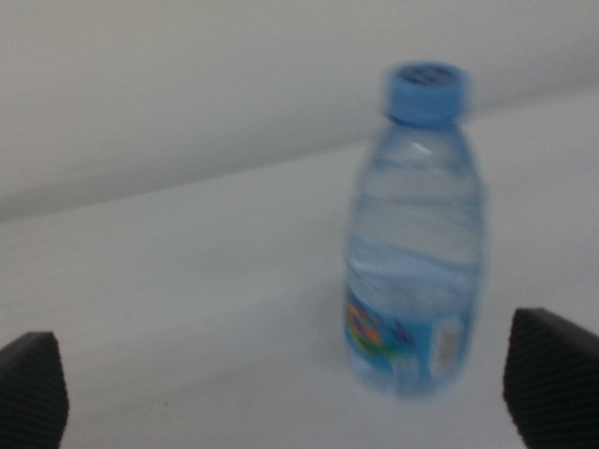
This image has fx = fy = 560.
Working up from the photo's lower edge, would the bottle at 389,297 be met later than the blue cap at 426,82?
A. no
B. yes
A

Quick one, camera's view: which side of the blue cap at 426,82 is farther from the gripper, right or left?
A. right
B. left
A

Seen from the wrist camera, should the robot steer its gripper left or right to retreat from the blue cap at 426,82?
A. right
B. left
B

